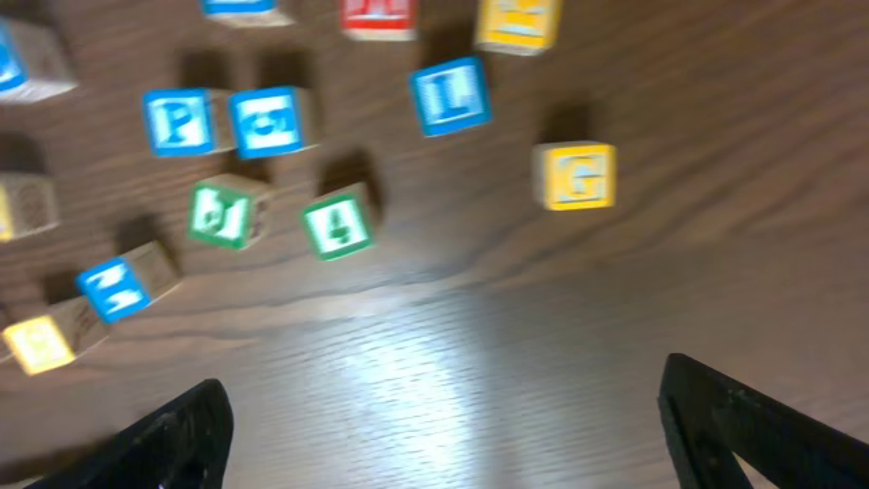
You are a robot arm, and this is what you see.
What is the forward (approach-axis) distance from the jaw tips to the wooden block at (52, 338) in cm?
12.7 cm
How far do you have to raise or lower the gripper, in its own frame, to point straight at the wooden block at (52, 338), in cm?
Down 8.0 cm
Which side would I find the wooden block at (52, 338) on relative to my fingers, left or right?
Left
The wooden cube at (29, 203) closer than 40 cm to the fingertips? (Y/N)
Y
